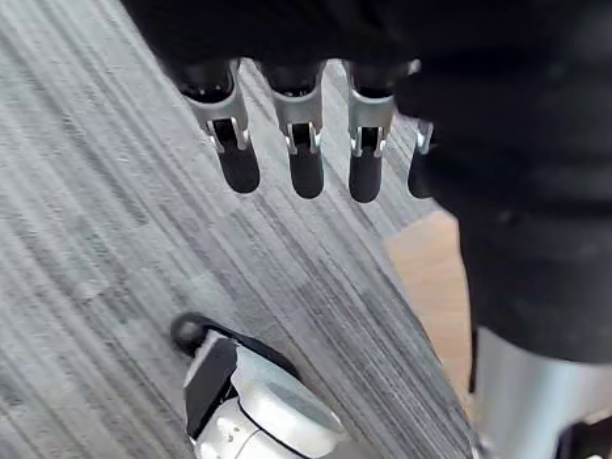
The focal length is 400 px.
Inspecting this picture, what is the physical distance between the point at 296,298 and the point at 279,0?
0.578m

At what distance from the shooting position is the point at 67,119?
59.2cm

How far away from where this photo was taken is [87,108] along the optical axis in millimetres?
603

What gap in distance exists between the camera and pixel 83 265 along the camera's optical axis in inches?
21.72

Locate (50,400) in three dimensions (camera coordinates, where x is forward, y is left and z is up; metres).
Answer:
(0.502, 0.305, -0.207)

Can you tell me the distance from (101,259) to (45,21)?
1.108 ft

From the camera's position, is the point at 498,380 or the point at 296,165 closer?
the point at 498,380

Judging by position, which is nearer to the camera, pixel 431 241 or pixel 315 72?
pixel 315 72

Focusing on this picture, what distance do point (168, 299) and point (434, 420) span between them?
18.24 inches

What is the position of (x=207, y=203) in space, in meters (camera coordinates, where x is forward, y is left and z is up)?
(0.616, 0.142, 0.037)

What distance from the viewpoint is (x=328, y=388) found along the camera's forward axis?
59.2 cm

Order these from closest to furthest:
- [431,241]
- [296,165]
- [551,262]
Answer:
[551,262]
[296,165]
[431,241]

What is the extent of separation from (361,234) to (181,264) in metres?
0.288

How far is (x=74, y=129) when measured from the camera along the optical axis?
23.32 inches

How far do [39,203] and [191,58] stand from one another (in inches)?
22.97

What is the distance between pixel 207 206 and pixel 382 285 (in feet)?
1.001

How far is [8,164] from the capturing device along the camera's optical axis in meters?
0.560

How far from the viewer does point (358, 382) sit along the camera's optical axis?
1.992 feet

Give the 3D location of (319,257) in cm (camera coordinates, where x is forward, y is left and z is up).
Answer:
(64.4, -2.3, -4.6)

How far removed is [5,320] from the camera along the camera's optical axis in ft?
1.689

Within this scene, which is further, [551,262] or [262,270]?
[262,270]

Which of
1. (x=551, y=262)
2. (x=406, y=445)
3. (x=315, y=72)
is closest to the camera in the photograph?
(x=551, y=262)

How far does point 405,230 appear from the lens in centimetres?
55.5
